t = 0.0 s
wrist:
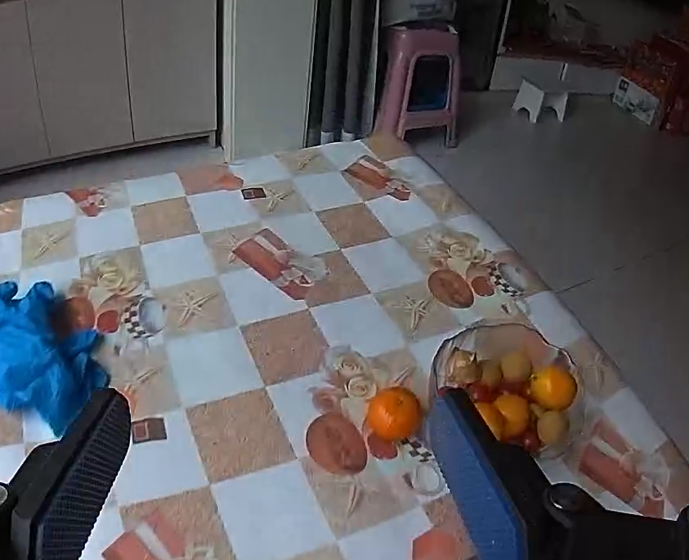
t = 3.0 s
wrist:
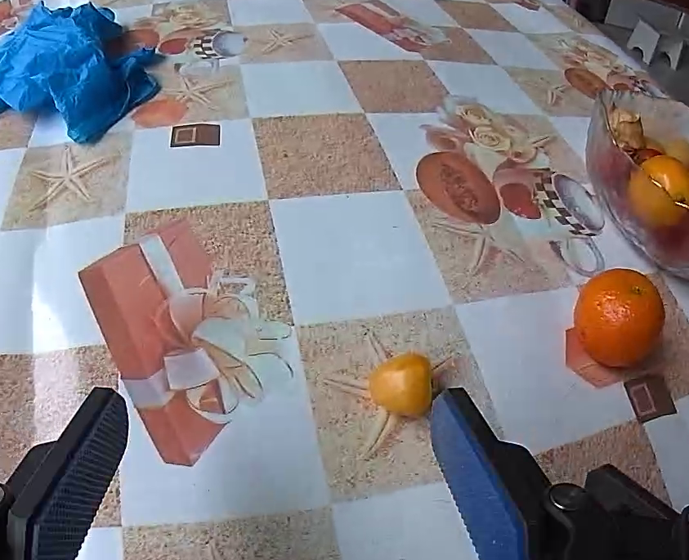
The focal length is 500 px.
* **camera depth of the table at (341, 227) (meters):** 0.2
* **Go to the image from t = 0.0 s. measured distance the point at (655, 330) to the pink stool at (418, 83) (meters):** 1.2
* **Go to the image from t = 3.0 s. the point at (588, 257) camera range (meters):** 0.2
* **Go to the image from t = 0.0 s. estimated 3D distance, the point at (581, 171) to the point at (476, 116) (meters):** 0.5
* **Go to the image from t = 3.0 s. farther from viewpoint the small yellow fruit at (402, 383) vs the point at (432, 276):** point at (432, 276)
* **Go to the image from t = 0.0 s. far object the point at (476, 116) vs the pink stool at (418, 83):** point at (476, 116)
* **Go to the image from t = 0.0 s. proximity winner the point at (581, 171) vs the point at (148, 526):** point at (148, 526)
